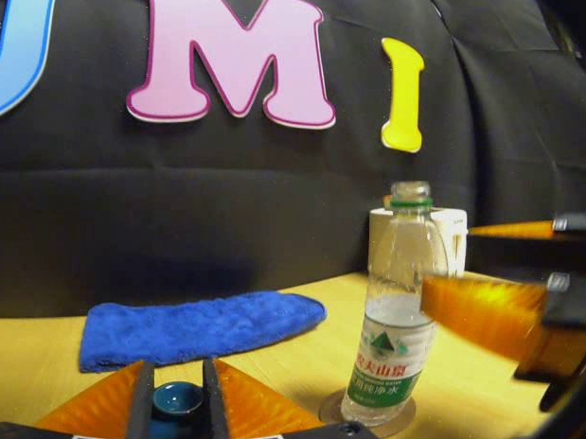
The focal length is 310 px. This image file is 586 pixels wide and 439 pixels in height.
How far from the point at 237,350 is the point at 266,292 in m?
0.14

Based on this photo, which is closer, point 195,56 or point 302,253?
point 195,56

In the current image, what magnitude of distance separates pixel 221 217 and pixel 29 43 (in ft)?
1.30

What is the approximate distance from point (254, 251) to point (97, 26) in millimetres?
454

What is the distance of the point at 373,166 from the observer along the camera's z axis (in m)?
0.58

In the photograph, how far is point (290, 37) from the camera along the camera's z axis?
422 mm

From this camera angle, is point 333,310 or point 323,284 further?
point 323,284

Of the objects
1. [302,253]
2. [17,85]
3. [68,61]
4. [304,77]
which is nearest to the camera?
[17,85]

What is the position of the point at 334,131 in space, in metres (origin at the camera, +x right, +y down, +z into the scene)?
(0.082, -0.169, 0.506)

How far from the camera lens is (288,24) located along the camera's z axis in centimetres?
41.7

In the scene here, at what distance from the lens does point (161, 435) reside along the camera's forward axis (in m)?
0.08

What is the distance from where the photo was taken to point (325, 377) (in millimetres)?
302

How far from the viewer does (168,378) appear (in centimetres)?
27.5

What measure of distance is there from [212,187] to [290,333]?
0.835ft

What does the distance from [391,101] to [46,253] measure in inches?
27.45

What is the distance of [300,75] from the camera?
443 mm

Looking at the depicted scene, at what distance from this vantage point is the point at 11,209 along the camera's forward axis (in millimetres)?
256

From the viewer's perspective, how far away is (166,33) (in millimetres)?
315

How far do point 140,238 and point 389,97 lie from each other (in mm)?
564

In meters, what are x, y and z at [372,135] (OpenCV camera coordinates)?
(0.167, -0.177, 0.558)

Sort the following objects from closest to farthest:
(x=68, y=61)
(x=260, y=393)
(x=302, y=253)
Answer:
(x=260, y=393)
(x=68, y=61)
(x=302, y=253)

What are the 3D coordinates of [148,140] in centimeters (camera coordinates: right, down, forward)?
(-18.0, -11.9, 34.1)
